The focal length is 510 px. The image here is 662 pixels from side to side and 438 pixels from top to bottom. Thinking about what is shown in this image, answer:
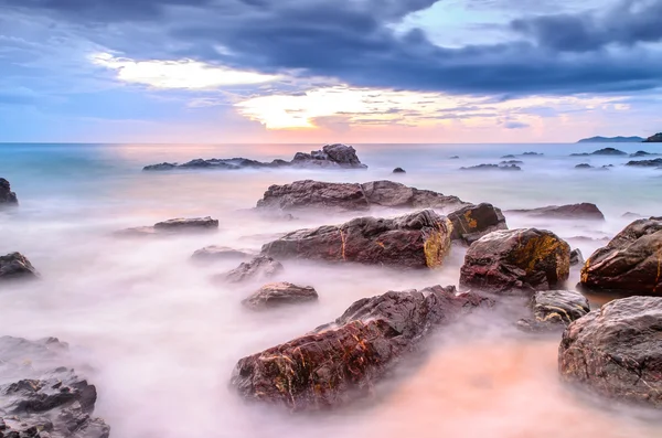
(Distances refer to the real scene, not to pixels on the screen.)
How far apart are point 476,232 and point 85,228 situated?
1259cm

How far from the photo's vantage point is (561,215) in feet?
55.3

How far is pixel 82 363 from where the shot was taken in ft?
21.0

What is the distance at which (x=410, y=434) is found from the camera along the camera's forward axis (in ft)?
16.1

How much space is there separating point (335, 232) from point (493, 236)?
3430mm

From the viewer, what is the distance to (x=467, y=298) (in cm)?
763

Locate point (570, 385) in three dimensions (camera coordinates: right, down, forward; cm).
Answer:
(254, 176, 543)

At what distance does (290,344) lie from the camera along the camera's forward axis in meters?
5.31

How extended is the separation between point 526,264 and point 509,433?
160 inches

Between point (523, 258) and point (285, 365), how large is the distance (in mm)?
4877

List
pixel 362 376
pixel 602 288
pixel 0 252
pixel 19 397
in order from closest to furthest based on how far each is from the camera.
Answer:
pixel 19 397, pixel 362 376, pixel 602 288, pixel 0 252

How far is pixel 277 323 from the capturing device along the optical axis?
7484 millimetres

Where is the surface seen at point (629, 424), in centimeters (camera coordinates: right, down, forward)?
(280, 192, 481)

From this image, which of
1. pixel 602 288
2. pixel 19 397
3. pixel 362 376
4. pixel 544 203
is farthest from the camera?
pixel 544 203

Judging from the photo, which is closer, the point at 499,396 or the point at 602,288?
the point at 499,396

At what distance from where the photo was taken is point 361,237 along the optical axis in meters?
10.5

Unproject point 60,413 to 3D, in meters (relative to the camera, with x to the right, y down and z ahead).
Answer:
(-2.42, 1.73, 4.59)

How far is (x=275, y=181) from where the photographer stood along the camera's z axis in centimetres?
3662

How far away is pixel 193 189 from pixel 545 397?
91.5 ft

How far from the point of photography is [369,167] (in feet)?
171

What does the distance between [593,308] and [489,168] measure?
42.2m

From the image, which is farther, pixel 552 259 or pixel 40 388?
pixel 552 259

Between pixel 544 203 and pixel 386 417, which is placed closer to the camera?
pixel 386 417
